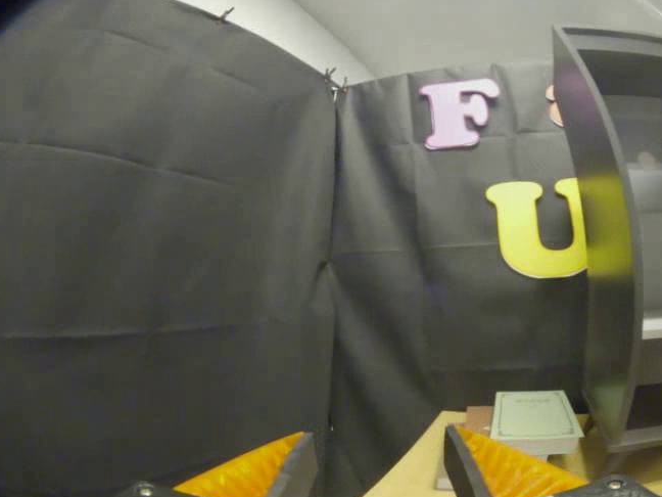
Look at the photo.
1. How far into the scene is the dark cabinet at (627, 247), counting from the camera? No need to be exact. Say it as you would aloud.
Three hundred forty-two millimetres.
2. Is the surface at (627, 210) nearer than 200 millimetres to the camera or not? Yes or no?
No.
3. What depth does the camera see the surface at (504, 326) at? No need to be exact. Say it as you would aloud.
Eight hundred seventy-five millimetres.
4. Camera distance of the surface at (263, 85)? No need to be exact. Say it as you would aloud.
One thousand eighteen millimetres.
